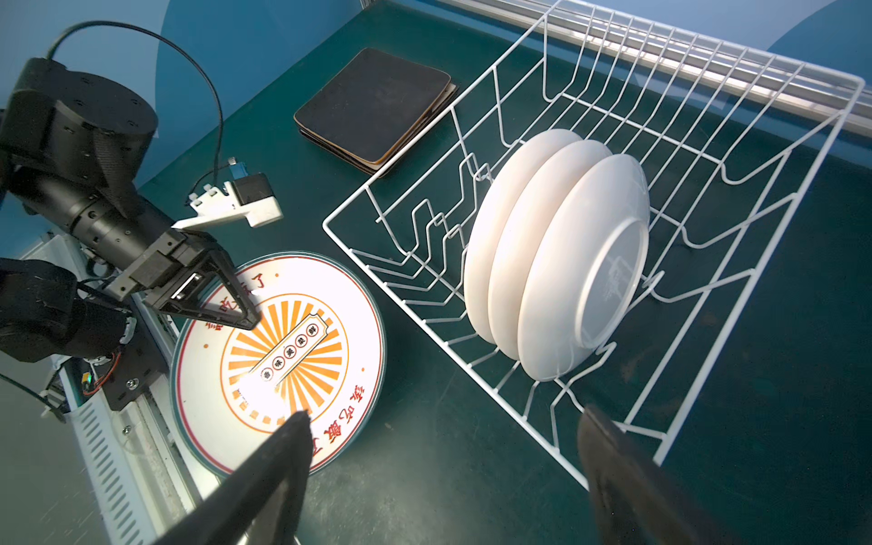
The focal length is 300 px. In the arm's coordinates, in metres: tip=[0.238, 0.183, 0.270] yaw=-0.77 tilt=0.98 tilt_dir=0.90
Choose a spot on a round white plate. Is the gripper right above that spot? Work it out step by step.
Round white plate: pixel (307, 362)
Where the gripper would land: (471, 425)
Gap right in the picture ≈ -0.160 m
Gap up in the picture ≈ 0.053 m
Picture right, in the arm's axes = (cos(yaw), sin(yaw)) = (cos(-0.77), sin(-0.77)) = (0.718, -0.696)
Picture up, in the arm's axes = (-sin(yaw), cos(yaw)) = (0.696, 0.718)
Move = gap right × picture right + gap up × picture up = -0.160 × (0.718, -0.696) + 0.053 × (0.696, 0.718) = (-0.078, 0.149) m
Goal = tip + move = (0.238, 0.183) + (-0.078, 0.149) = (0.160, 0.332) m
Length of the move = √((-0.078)² + 0.149²) = 0.168 m
Lined up (within 0.02 m)? 0.168 ≥ 0.02, so no
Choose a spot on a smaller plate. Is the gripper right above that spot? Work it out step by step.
Smaller plate: pixel (586, 271)
Where the gripper would land: (471, 425)
Gap right in the picture ≈ 0.095 m
Gap up in the picture ≈ 0.090 m
Picture right, in the arm's axes = (cos(yaw), sin(yaw)) = (cos(-0.77), sin(-0.77)) = (0.718, -0.696)
Picture up, in the arm's axes = (-sin(yaw), cos(yaw)) = (0.696, 0.718)
Move = gap right × picture right + gap up × picture up = 0.095 × (0.718, -0.696) + 0.090 × (0.696, 0.718) = (0.131, -0.002) m
Goal = tip + move = (0.238, 0.183) + (0.131, -0.002) = (0.369, 0.181) m
Length of the move = √(0.131² + (-0.002)²) = 0.131 m
Lined up (within 0.02 m)? 0.131 ≥ 0.02, so no
